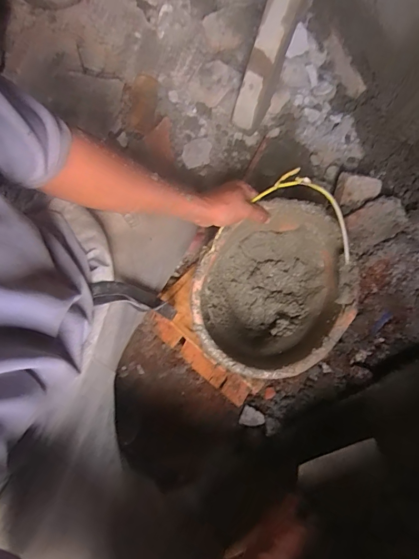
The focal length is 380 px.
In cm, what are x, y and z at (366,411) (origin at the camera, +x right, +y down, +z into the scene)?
(28.5, 24.1, 69.2)

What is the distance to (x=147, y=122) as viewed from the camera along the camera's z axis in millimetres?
802

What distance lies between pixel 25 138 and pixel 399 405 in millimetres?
713

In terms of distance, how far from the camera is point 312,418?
700 mm

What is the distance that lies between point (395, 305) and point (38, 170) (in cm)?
66.9

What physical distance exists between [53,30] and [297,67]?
0.533 m

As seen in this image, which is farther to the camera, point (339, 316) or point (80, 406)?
point (339, 316)

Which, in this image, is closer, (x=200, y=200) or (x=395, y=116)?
(x=200, y=200)

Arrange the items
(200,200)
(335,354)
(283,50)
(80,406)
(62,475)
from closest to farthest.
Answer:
1. (62,475)
2. (80,406)
3. (200,200)
4. (283,50)
5. (335,354)

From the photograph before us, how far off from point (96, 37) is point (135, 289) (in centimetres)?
61.6

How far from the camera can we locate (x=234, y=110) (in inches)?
31.37

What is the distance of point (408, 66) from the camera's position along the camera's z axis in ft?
2.431

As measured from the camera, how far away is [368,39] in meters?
0.785

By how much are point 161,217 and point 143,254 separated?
0.067m

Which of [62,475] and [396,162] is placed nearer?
[62,475]

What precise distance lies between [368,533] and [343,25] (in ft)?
3.187

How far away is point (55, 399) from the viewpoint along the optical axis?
420mm

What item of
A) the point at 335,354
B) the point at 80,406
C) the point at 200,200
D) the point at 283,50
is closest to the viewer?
the point at 80,406

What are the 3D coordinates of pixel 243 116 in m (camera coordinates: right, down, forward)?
(0.071, -0.336, 0.784)

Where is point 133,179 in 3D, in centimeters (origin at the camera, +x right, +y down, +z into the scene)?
(-9.5, -12.6, 47.9)

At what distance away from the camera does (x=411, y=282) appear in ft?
2.437

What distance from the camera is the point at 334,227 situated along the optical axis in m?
0.601

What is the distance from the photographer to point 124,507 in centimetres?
43.7
